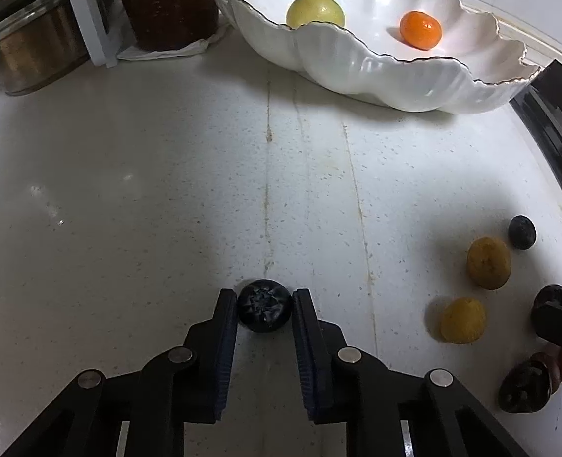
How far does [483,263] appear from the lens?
0.409 ft

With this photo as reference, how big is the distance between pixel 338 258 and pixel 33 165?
217 millimetres

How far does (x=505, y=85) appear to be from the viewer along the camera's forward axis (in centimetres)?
12.5

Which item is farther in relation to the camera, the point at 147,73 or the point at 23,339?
the point at 147,73

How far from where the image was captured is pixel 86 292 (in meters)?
0.125

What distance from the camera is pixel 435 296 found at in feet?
0.438

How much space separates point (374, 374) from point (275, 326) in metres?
0.056

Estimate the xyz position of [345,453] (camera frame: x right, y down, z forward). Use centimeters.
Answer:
(2.8, 9.2, 9.8)

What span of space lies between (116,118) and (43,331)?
153mm

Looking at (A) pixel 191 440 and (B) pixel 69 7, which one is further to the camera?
(B) pixel 69 7

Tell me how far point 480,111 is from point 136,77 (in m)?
0.270

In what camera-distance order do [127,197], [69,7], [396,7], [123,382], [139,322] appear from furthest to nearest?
1. [396,7]
2. [69,7]
3. [127,197]
4. [139,322]
5. [123,382]

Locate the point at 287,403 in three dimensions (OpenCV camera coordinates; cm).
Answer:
(0.4, 7.0, 10.9)

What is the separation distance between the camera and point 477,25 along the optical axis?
0.220m

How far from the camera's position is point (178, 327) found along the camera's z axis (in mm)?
122

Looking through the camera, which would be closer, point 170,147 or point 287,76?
point 170,147

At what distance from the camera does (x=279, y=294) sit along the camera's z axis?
0.120 meters

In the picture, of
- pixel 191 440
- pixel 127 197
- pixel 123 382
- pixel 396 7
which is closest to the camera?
pixel 123 382

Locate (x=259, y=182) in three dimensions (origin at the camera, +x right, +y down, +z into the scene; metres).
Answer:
(-0.012, -0.025, 0.162)

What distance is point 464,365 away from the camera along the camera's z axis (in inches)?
4.57

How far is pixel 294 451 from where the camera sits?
0.098m

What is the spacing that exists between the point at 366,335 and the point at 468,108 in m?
0.158

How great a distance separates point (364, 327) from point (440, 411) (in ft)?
0.238
